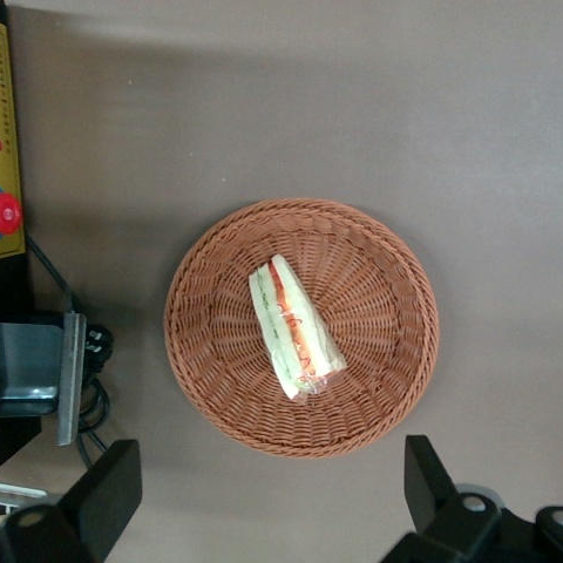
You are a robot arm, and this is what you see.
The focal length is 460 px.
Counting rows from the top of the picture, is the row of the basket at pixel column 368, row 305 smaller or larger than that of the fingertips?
smaller

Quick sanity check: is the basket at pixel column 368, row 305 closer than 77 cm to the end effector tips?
yes

